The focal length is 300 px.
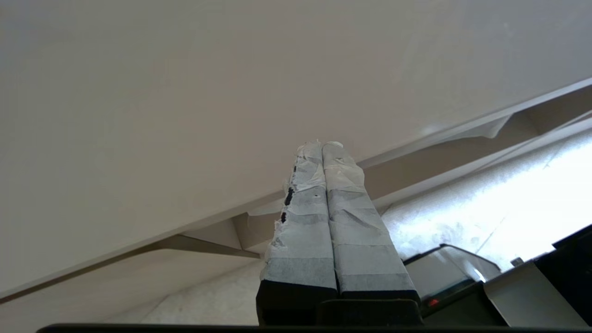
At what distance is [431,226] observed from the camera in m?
0.96

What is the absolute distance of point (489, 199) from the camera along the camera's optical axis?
0.99 meters

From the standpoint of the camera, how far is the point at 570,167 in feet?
3.37

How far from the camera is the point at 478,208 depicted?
981 millimetres

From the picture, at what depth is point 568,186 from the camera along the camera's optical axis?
1006 mm

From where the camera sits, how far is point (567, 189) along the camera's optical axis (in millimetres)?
1003

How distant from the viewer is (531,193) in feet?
3.26

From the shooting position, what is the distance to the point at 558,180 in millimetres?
1013

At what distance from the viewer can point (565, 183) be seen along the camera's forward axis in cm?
100.9

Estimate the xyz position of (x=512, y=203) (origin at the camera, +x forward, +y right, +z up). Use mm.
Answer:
(986, 715, -109)
